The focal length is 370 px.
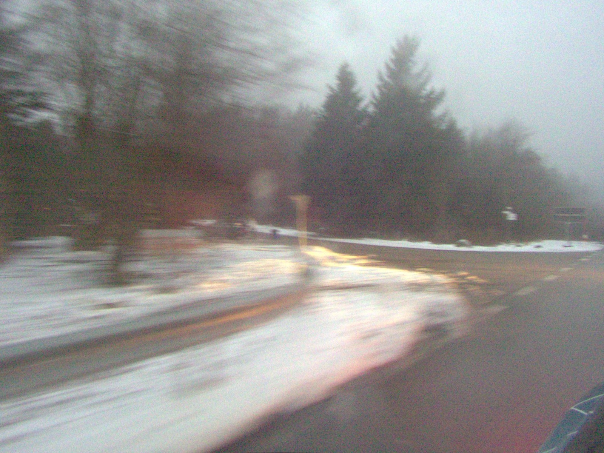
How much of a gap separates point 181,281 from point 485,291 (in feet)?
21.9

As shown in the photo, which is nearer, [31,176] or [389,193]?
[31,176]

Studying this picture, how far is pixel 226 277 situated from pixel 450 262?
892 centimetres

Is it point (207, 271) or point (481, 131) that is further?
point (481, 131)

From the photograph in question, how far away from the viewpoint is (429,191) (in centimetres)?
3911

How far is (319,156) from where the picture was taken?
40979 millimetres

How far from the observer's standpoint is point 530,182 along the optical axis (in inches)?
1683

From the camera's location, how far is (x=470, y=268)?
1243 cm

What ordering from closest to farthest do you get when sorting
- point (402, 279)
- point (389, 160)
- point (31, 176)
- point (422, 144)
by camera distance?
1. point (402, 279)
2. point (31, 176)
3. point (422, 144)
4. point (389, 160)

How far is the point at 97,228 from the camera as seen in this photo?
800 cm

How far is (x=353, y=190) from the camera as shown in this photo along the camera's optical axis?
1541 inches

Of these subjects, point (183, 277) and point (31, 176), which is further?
point (31, 176)

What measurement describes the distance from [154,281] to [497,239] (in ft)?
89.1

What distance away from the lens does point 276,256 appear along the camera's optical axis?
13904mm

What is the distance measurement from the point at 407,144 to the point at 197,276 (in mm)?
33207

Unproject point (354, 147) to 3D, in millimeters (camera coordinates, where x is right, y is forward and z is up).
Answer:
(5427, 39448, 7917)

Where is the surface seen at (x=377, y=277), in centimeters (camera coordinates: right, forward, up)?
(195, 990, -129)

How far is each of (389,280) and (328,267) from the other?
2.65m

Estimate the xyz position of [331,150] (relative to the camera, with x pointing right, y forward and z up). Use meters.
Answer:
(3.02, 39.09, 7.59)

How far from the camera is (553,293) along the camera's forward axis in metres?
8.19

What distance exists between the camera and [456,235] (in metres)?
29.7

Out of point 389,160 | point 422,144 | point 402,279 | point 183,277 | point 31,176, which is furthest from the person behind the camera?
point 389,160

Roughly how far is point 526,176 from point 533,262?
108 ft
